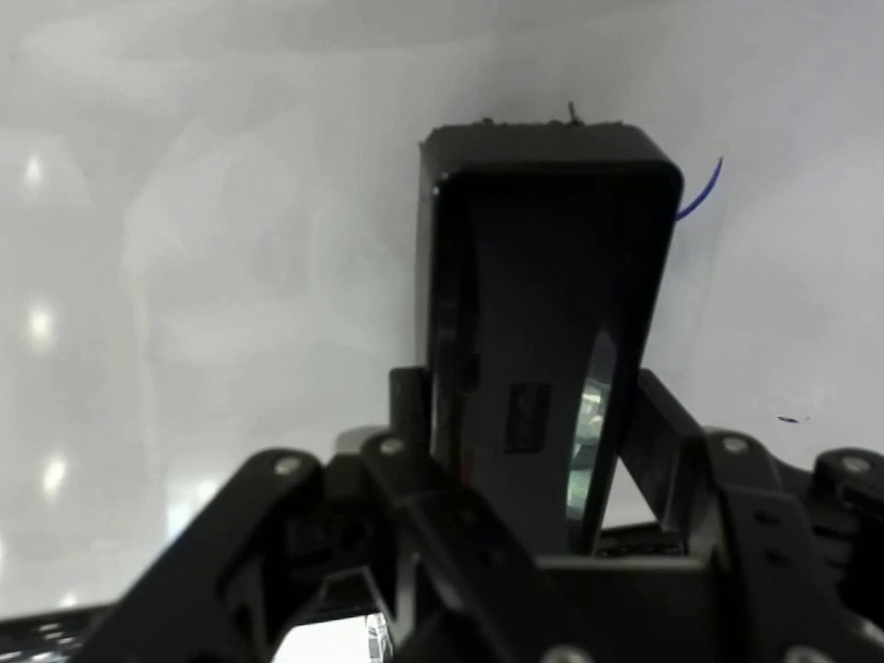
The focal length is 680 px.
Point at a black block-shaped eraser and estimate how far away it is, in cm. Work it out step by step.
Position in the image: (546, 268)
Opposite edges: (418, 300), (642, 354)
Apparent size = √((642 − 418)² + (354 − 300)²) = 230 px
True size ≈ 5.1 cm
Depth = focal length × true size ÷ apparent size = 680 × 5.1 ÷ 230 = 15.1 cm
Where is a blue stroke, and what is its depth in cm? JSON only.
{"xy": [703, 192], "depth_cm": 19.6}
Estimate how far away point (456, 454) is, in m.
0.160
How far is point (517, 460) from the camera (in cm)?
16.2
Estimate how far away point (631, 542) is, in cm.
27.4
